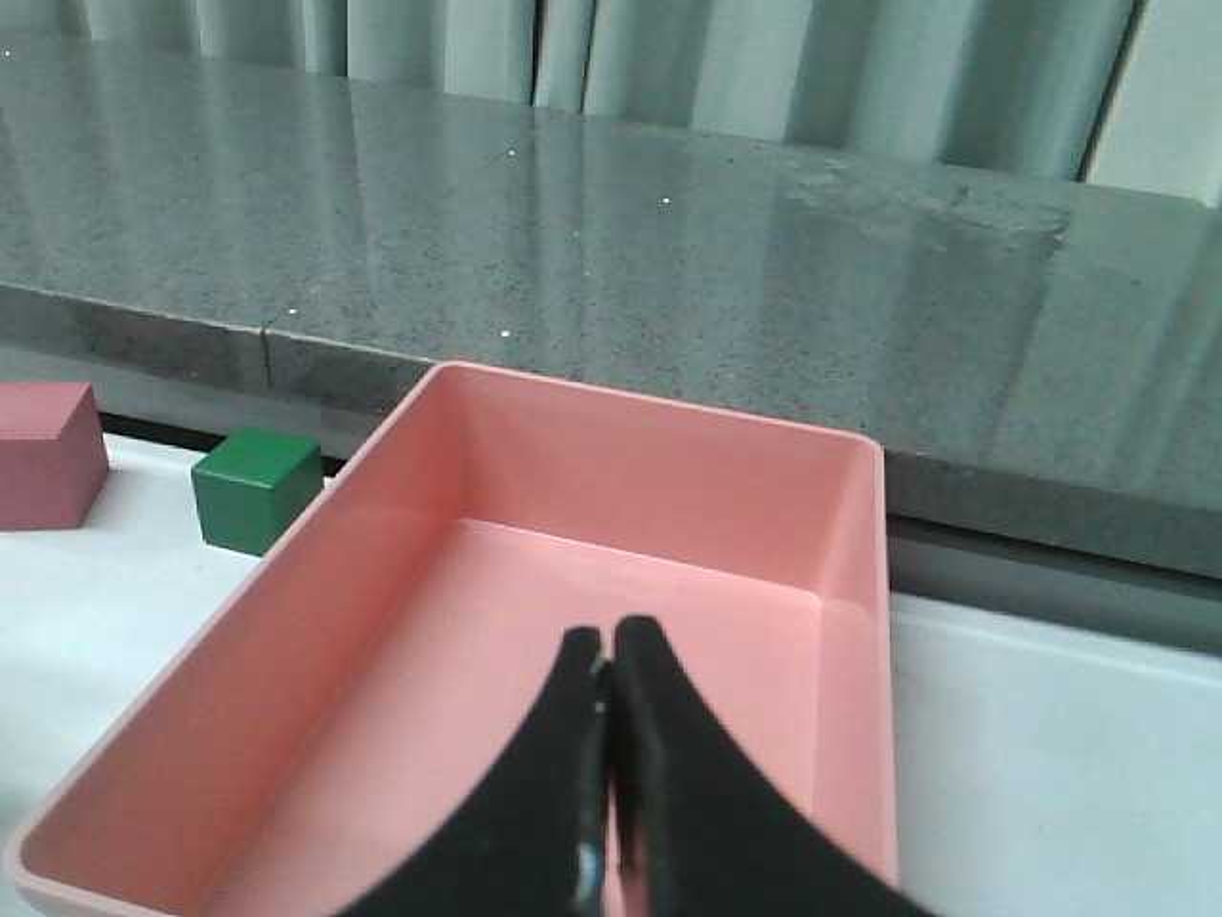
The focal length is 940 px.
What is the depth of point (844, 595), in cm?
45.6
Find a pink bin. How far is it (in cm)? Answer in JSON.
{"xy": [516, 507], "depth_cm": 54.2}
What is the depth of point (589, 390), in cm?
49.5
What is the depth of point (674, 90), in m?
1.10
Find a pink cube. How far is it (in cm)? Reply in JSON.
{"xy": [52, 453], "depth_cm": 49.7}
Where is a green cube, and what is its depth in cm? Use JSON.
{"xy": [256, 482], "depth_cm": 49.4}
